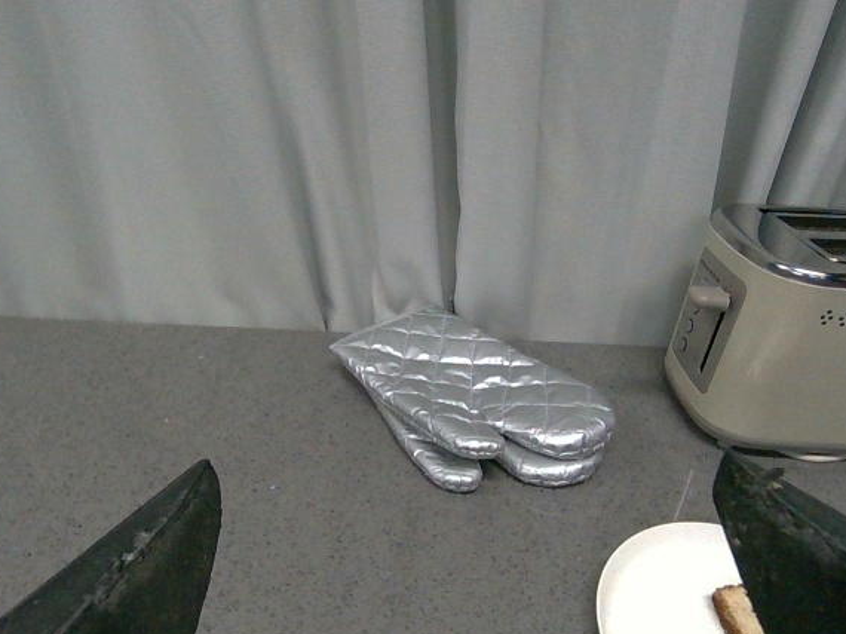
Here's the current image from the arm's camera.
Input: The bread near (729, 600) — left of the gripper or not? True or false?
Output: False.
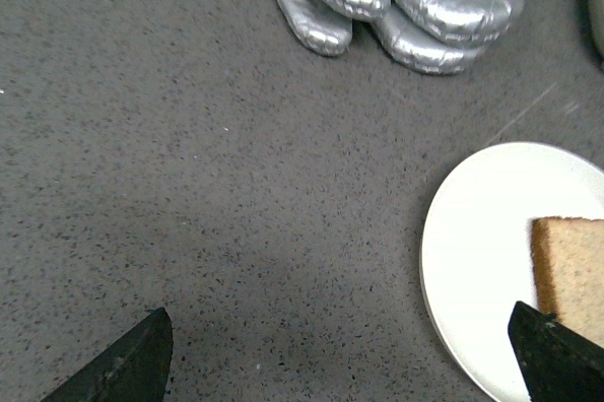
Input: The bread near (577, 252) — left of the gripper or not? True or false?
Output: False.
